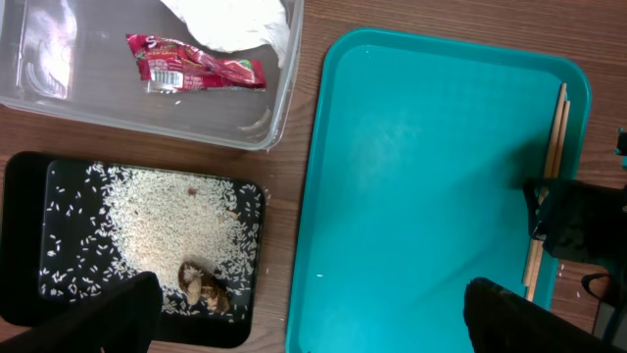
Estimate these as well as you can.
Measured against the claw, the red wrapper lies left.
Along where the gripper points, the separation between its tips and the black tray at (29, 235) is 22.0 centimetres.
Projected onto the approach axis, the distance from the fingertips to the red wrapper comes to 27.9 centimetres.
Taken left-right from the claw, the black tray is located 32.2 centimetres to the left.
